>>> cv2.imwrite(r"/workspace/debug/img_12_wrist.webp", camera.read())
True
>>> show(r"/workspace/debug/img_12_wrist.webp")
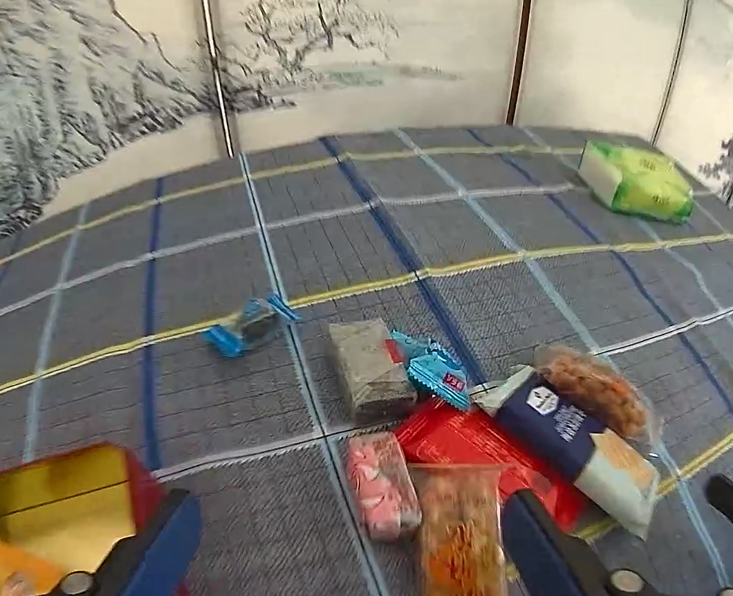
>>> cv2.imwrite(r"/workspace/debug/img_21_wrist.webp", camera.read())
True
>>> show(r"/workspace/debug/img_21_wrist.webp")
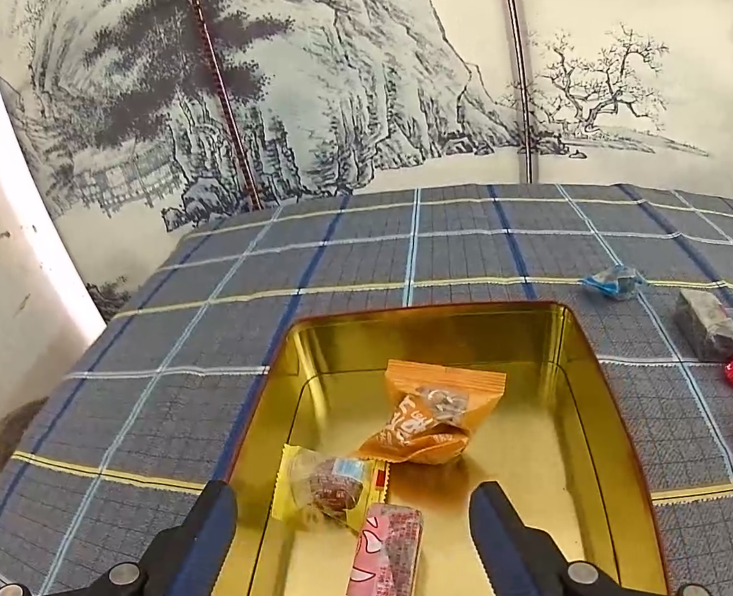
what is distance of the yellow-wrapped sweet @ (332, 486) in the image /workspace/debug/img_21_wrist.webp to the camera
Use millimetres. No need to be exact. The estimated depth of the yellow-wrapped sweet @ (332, 486) in the image /workspace/debug/img_21_wrist.webp from the camera is 186 mm.
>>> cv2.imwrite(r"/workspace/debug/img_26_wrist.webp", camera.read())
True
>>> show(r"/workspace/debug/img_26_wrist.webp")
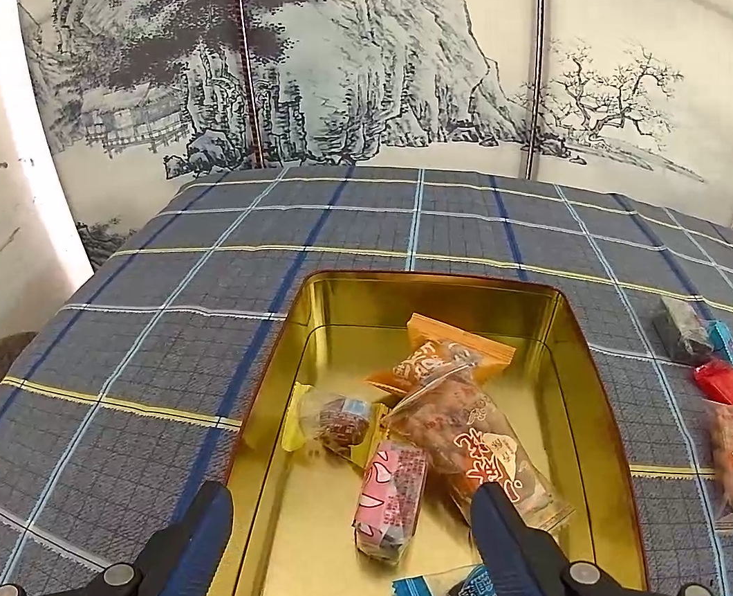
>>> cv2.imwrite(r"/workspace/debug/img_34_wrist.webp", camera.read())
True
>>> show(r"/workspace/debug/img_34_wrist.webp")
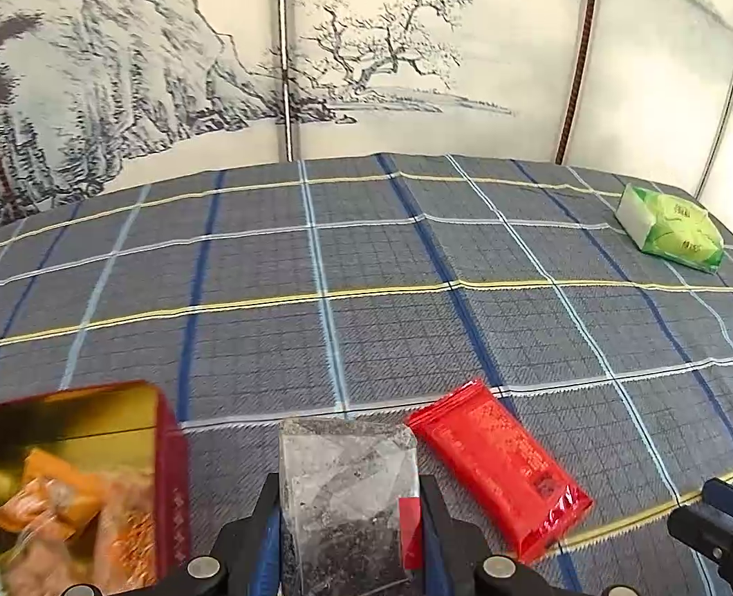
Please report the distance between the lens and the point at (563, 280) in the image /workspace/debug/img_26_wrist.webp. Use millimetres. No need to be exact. The point at (563, 280) in the image /workspace/debug/img_26_wrist.webp lies at roughly 372 mm from the camera.
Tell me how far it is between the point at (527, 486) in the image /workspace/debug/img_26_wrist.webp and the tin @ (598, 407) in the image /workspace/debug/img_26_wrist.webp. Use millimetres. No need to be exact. The real-world distance between the point at (527, 486) in the image /workspace/debug/img_26_wrist.webp and the tin @ (598, 407) in the image /workspace/debug/img_26_wrist.webp is approximately 60 mm.
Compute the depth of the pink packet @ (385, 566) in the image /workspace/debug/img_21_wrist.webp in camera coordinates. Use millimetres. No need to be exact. The distance from the camera to the pink packet @ (385, 566) in the image /workspace/debug/img_21_wrist.webp is 139 mm.
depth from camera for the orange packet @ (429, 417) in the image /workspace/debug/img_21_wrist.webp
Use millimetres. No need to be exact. Along the camera's viewing axis, the orange packet @ (429, 417) in the image /workspace/debug/img_21_wrist.webp is 198 mm out.
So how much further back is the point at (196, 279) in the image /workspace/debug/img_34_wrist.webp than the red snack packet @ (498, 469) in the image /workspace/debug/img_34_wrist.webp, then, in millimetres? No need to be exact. Measured from the camera, the point at (196, 279) in the image /workspace/debug/img_34_wrist.webp sits behind the red snack packet @ (498, 469) in the image /workspace/debug/img_34_wrist.webp by 138 mm.
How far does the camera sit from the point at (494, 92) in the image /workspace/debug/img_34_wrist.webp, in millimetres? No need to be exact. The distance from the camera to the point at (494, 92) in the image /workspace/debug/img_34_wrist.webp comes out to 646 mm.
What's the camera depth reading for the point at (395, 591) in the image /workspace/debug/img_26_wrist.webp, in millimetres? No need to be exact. The image puts the point at (395, 591) in the image /workspace/debug/img_26_wrist.webp at a depth of 147 mm.
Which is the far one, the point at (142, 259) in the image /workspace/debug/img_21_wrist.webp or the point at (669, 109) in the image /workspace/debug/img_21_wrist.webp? Of the two, the point at (142, 259) in the image /workspace/debug/img_21_wrist.webp and the point at (669, 109) in the image /workspace/debug/img_21_wrist.webp, the farther is the point at (142, 259) in the image /workspace/debug/img_21_wrist.webp.
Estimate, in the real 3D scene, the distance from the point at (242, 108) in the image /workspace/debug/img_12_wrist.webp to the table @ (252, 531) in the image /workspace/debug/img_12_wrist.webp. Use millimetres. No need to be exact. As the crow flies, the point at (242, 108) in the image /workspace/debug/img_12_wrist.webp to the table @ (252, 531) in the image /workspace/debug/img_12_wrist.webp is 583 mm.
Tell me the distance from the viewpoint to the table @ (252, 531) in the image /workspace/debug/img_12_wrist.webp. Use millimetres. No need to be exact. Looking through the camera, the table @ (252, 531) in the image /workspace/debug/img_12_wrist.webp is about 190 mm away.
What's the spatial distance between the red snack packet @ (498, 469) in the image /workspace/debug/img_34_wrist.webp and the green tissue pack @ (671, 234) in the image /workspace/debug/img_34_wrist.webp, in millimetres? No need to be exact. The real-world distance between the red snack packet @ (498, 469) in the image /workspace/debug/img_34_wrist.webp and the green tissue pack @ (671, 234) in the image /workspace/debug/img_34_wrist.webp is approximately 392 mm.
